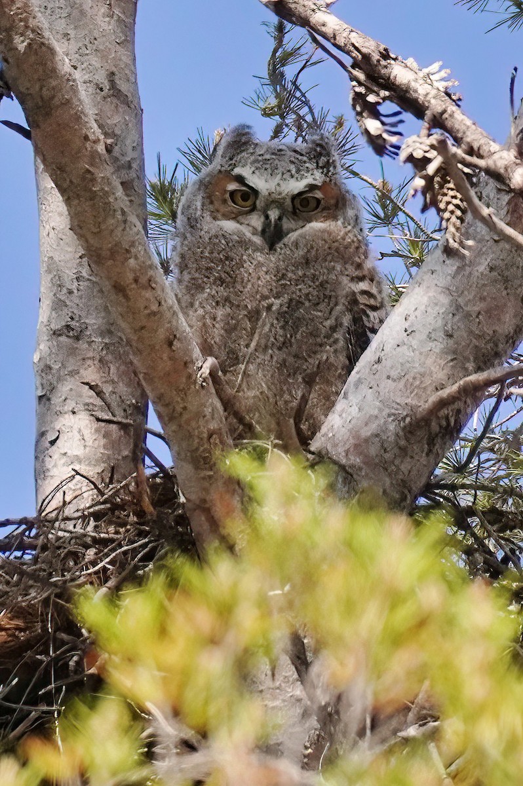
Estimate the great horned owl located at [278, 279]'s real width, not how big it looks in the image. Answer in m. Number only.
0.22
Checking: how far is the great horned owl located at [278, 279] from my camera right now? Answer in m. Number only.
1.38
